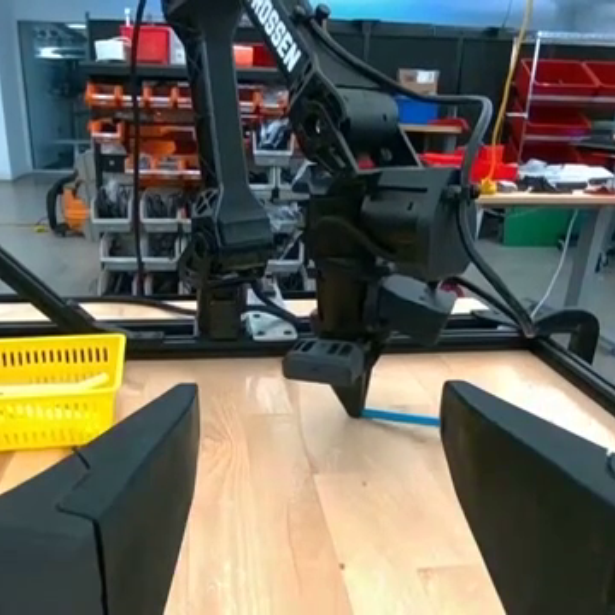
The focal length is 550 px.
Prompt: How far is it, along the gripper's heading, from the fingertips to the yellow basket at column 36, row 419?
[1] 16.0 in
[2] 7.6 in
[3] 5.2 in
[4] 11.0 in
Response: 4

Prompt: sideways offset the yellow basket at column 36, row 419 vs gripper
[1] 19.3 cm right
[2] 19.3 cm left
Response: 2

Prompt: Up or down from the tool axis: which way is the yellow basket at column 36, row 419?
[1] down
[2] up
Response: 1

